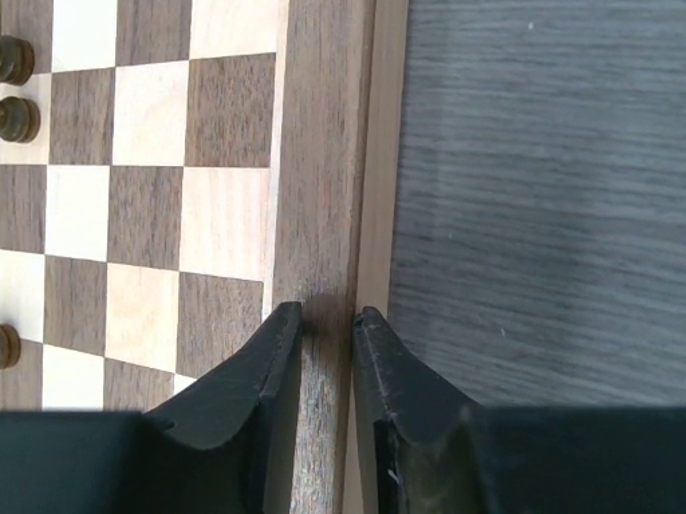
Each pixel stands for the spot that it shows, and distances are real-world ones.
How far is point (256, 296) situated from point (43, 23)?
11.8cm

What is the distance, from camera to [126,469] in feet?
0.118

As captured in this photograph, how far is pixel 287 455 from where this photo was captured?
10.6 cm

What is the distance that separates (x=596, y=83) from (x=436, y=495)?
0.122 meters

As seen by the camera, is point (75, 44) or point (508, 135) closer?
point (508, 135)

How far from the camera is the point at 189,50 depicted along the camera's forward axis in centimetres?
15.9

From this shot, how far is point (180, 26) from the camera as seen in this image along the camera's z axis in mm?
160

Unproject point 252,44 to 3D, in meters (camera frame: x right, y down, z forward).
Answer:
(-0.024, -0.055, 0.150)

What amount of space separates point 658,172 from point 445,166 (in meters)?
0.051

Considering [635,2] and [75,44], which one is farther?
[75,44]

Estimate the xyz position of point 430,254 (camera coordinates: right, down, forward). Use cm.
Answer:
(2.4, -0.1, 15.8)

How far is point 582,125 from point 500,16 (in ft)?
0.116

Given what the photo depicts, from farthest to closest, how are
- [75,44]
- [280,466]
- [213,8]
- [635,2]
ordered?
[75,44] → [213,8] → [635,2] → [280,466]

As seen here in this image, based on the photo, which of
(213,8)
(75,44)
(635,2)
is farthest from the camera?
(75,44)

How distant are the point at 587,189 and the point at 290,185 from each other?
0.237 feet

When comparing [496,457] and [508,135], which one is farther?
[508,135]

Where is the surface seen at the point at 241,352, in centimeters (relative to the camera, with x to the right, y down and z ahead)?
(-1.9, 1.8, 10.7)

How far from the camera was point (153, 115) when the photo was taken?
166 millimetres

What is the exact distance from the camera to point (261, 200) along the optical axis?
0.494ft

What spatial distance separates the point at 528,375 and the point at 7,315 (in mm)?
173

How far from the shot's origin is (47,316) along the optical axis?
0.190 meters

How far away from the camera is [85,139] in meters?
0.179

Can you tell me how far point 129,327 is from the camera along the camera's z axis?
17.4cm
